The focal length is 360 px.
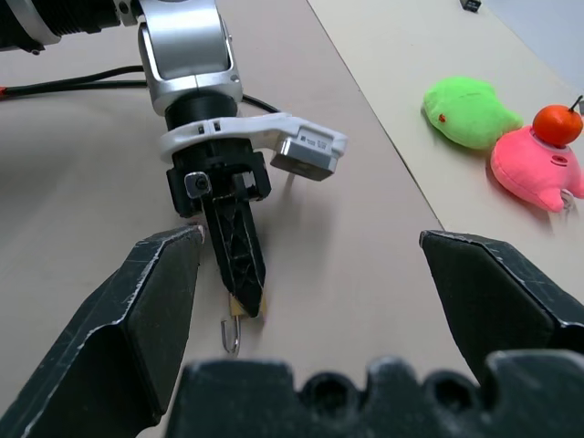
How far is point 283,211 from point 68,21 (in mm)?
187

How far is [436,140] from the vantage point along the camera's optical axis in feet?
1.324

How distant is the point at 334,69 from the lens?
1.435ft

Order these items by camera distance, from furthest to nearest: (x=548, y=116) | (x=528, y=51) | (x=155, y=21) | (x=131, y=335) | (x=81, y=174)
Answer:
(x=528, y=51)
(x=548, y=116)
(x=81, y=174)
(x=155, y=21)
(x=131, y=335)

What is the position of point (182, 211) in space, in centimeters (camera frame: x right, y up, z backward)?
(-6.5, 0.4, -21.6)

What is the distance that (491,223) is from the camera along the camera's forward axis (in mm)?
352

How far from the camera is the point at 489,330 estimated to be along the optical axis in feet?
0.240

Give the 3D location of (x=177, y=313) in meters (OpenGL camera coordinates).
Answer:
(-0.025, -0.021, -0.081)

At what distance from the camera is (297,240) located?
0.928 feet

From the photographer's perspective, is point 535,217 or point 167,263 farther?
point 535,217

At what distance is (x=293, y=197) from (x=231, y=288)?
11.5 centimetres

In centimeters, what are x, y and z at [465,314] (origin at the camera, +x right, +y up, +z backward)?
(4.0, -2.2, -8.3)

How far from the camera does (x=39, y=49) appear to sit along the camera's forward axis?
22.3 cm

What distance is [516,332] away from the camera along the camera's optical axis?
0.066 metres

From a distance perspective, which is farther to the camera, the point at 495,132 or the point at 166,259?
the point at 495,132

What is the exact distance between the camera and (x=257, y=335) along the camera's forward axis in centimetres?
23.3

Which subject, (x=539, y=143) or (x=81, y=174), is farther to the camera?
(x=539, y=143)

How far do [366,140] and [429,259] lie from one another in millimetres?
293

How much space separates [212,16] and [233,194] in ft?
0.343

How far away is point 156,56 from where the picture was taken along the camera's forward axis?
20.2 cm

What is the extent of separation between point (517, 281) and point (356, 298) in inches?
8.07

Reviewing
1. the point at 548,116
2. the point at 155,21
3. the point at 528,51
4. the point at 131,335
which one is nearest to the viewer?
the point at 131,335

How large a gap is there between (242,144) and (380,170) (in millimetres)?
184
